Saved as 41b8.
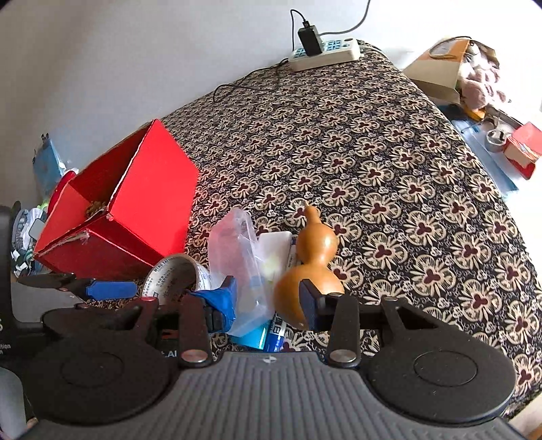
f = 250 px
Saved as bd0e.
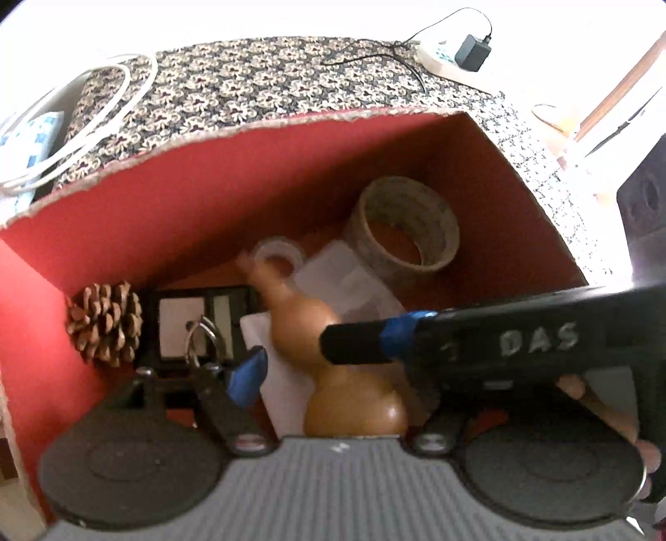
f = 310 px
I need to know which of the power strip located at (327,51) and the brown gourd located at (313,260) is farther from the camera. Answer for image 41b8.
The power strip.

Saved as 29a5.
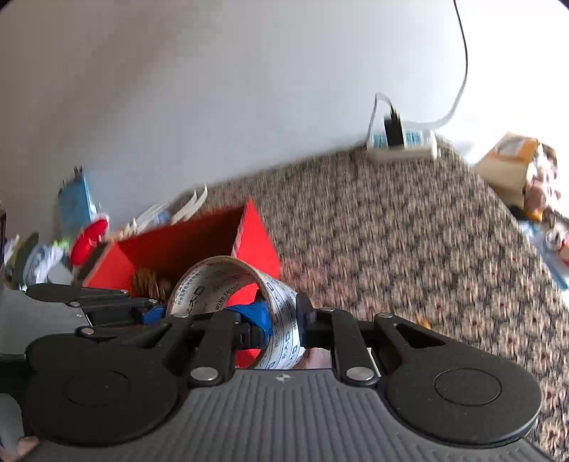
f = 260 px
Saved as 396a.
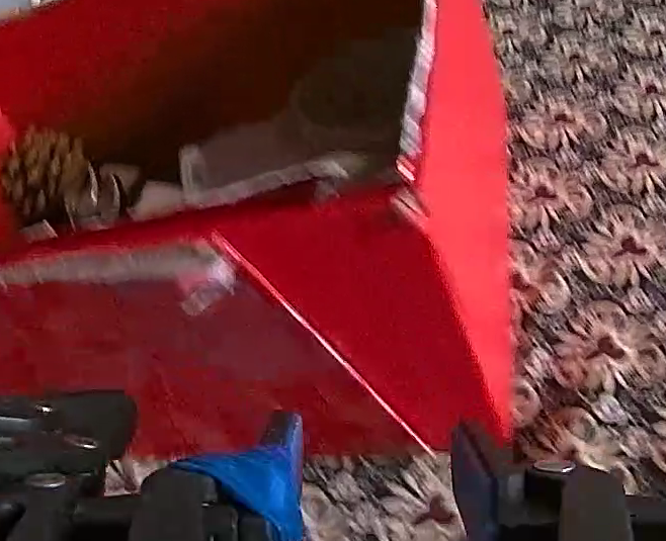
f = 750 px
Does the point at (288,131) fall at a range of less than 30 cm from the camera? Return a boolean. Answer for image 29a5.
False

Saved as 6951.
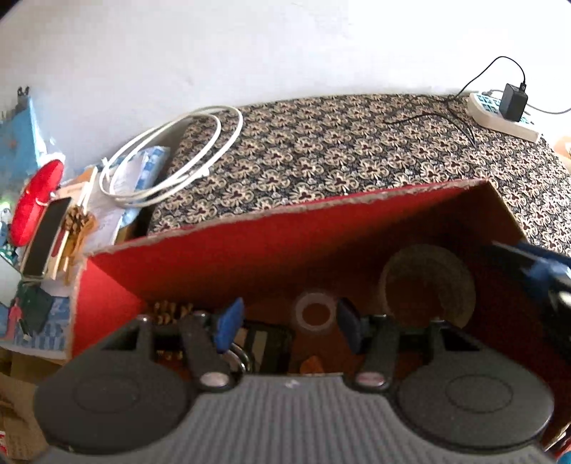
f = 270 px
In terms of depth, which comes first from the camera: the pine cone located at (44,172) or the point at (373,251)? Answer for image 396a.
The point at (373,251).

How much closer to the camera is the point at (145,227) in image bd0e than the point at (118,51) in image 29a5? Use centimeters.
40.2 cm.

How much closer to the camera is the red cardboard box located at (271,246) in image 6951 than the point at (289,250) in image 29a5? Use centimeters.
28.3 cm.

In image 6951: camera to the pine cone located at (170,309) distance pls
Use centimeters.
20.3 cm.

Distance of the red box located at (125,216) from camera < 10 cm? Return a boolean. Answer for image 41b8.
False

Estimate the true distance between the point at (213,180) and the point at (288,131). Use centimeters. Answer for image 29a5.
28.1 cm.

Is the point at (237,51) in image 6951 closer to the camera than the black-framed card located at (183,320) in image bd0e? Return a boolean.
False

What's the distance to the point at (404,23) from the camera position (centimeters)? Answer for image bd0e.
44.7 cm.

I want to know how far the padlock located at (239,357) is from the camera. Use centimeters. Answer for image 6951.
19.4 cm.

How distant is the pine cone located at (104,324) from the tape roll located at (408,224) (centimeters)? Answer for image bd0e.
25.2 cm.

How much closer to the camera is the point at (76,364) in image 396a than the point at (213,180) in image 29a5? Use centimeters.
54.2 cm.

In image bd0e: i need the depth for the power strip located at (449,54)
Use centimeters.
46.1 cm.

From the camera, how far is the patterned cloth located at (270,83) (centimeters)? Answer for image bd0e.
33.9 cm.

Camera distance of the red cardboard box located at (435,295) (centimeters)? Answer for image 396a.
20.1 cm.

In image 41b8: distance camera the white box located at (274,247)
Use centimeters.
26.1 cm.

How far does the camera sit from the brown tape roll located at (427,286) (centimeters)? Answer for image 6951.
23.6 cm.

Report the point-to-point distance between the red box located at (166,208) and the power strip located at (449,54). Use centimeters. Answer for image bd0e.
58.9 cm.

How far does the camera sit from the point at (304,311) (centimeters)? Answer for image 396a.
21.3 cm.

